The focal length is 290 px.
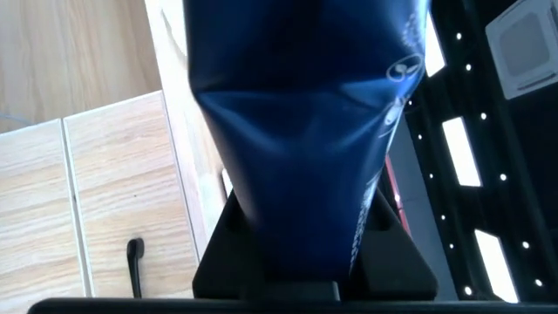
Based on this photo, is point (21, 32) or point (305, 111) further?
point (21, 32)

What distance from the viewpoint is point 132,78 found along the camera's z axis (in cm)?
85.5

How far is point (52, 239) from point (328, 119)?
0.39 m

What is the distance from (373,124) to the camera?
0.167 feet

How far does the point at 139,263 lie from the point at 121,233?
0.126 ft

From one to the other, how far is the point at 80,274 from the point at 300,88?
369mm

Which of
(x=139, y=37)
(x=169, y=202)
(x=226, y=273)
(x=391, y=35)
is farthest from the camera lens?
(x=139, y=37)

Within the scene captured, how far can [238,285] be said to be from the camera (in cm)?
6.7

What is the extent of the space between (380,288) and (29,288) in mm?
402

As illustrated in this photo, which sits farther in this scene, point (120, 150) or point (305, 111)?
point (120, 150)

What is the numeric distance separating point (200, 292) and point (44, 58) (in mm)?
1122

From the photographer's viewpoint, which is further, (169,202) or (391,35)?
(169,202)

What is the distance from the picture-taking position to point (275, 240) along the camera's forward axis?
65mm

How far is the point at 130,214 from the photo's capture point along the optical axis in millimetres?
316

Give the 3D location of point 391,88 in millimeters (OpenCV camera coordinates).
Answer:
(20, -12, 49)

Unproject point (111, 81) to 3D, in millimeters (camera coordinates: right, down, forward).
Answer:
(-495, -222, 858)

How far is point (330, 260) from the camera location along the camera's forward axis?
67 mm

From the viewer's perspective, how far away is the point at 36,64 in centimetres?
88.3

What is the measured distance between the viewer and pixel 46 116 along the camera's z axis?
2.797 ft

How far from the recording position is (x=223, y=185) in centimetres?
40.6

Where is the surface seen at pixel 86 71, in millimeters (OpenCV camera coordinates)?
(-575, -253, 868)

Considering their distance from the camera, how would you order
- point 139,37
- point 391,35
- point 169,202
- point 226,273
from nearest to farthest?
point 391,35, point 226,273, point 169,202, point 139,37

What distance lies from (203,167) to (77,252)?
0.536 ft
